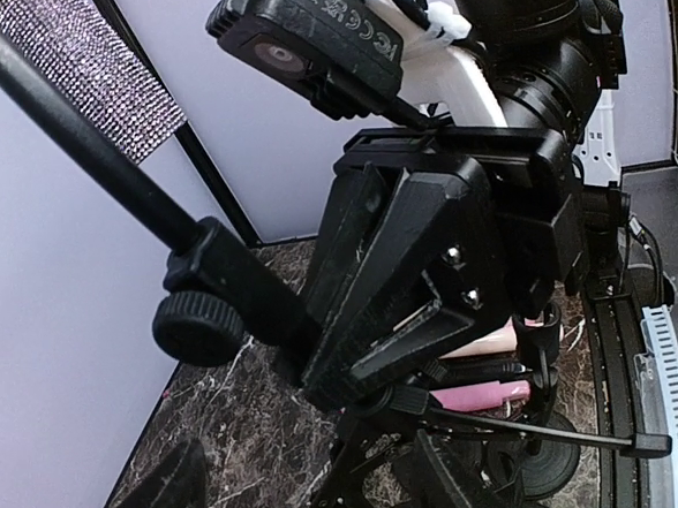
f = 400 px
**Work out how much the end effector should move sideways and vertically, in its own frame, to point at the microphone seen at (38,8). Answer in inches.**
Go 3.9 in left and 5.0 in up.

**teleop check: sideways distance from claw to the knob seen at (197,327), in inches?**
Maybe 1.0 in left.

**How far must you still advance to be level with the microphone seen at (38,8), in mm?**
About 69 mm, forward only.

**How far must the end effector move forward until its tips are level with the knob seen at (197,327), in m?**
Something like 0.007 m.

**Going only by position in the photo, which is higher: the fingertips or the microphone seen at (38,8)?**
The microphone seen at (38,8) is higher in the photo.

